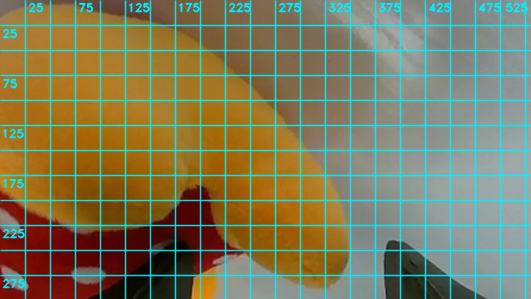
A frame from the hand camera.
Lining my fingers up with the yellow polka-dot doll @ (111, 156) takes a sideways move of 3.1 centimetres to the left.
